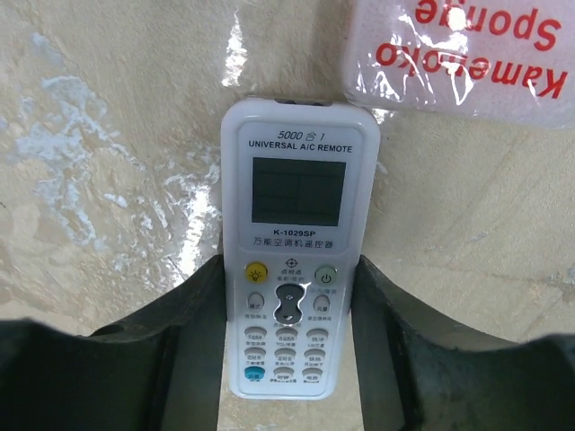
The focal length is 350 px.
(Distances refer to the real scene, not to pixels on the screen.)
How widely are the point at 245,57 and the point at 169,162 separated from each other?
4.8cm

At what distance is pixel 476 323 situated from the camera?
0.173 metres

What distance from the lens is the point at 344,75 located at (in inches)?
3.99

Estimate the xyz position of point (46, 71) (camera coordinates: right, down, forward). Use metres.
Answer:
(-0.084, -0.051, 0.118)

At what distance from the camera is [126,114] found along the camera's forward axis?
4.91 inches

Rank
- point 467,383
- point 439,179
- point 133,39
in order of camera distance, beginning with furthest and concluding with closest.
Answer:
point 439,179 > point 133,39 > point 467,383

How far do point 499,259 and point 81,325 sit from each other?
0.197 metres

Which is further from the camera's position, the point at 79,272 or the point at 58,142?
the point at 79,272

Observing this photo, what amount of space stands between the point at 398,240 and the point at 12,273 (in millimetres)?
169

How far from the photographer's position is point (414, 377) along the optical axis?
5.8 cm

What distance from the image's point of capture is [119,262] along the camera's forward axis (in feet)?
0.500

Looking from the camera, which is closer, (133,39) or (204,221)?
(133,39)

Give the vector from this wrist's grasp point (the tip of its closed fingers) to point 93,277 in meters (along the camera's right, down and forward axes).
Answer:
(-0.088, 0.007, 0.006)

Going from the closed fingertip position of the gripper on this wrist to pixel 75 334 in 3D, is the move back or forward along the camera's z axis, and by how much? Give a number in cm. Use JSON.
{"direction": "forward", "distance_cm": 2.1}

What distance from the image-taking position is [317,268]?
12.6 cm

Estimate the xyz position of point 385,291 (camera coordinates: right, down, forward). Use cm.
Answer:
(2.6, 2.0, 10.1)

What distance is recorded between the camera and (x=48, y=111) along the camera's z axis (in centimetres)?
12.4

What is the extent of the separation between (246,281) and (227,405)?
0.355 ft

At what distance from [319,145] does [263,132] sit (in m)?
0.017

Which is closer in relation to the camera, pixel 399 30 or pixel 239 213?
pixel 399 30

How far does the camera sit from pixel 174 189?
138 mm

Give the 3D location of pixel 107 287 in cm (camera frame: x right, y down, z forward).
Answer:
(-8.5, 3.0, 15.8)

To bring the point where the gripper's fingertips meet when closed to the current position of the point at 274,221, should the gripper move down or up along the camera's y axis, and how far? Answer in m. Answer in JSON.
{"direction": "up", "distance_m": 0.018}

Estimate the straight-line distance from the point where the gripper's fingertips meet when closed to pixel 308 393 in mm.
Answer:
59

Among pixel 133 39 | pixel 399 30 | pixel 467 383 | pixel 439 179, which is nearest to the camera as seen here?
pixel 467 383

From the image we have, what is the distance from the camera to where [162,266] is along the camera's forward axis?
6.05 inches

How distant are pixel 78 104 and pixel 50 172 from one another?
0.030 metres
